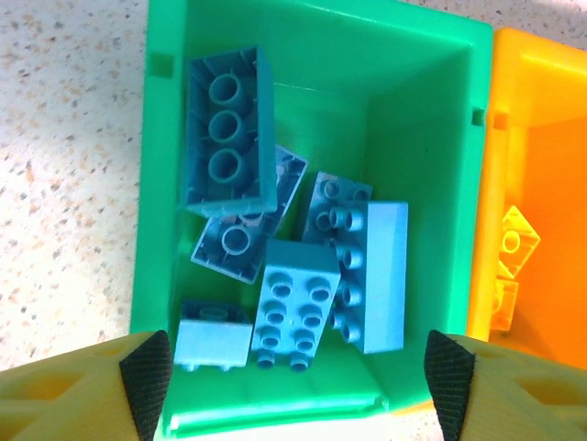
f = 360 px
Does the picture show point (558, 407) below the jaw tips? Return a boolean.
True
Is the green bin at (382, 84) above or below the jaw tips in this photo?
Above
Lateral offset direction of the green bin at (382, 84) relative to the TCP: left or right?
Right
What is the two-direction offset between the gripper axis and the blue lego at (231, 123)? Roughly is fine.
3 centimeters left; 4 centimeters up
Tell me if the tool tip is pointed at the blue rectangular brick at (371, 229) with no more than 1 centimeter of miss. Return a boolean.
False
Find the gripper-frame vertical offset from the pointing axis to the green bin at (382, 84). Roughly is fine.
5 centimeters up
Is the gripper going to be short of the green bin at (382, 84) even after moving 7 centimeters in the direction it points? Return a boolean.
True
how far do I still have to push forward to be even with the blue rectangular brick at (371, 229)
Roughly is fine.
6 centimeters
